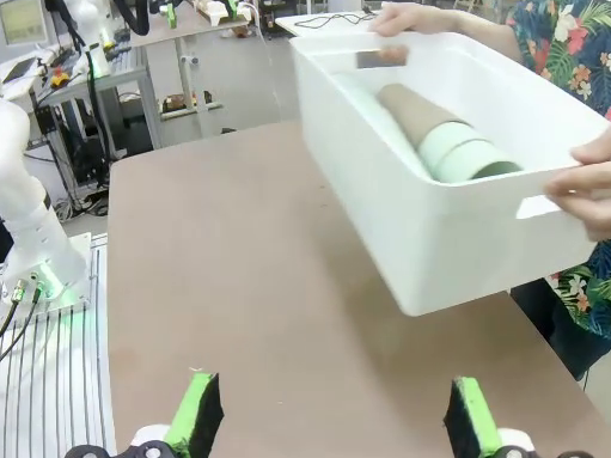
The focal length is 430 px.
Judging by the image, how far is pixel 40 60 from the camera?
7.819ft

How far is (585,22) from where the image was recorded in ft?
1.447

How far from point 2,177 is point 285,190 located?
0.546 meters

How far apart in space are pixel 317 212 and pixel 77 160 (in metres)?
2.229

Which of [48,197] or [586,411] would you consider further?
[48,197]

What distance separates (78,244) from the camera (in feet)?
3.128

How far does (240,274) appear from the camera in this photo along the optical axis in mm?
681

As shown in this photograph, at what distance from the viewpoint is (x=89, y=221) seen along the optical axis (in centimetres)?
233.8

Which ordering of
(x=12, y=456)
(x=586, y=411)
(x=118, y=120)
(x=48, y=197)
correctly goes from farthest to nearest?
(x=118, y=120)
(x=48, y=197)
(x=12, y=456)
(x=586, y=411)

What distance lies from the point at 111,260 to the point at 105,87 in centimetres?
173.4

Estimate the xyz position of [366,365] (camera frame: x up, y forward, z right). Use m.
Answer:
(-0.179, 0.542, 0.081)

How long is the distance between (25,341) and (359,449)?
2.375 ft

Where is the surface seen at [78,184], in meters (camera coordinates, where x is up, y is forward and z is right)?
(0.295, 2.442, -1.434)

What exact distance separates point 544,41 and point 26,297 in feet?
3.547

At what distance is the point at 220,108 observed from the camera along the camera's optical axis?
11.056 feet

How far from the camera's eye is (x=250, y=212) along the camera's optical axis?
80.7 cm

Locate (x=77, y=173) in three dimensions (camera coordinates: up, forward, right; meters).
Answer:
(0.362, 2.418, -1.432)

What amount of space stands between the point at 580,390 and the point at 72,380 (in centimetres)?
84.7

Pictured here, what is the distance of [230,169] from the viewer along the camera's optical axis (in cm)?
92.8

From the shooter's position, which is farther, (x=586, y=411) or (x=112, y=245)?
(x=112, y=245)

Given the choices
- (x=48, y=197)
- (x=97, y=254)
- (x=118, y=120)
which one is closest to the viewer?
(x=48, y=197)

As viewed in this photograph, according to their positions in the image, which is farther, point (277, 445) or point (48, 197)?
point (48, 197)

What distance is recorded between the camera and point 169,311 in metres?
0.629
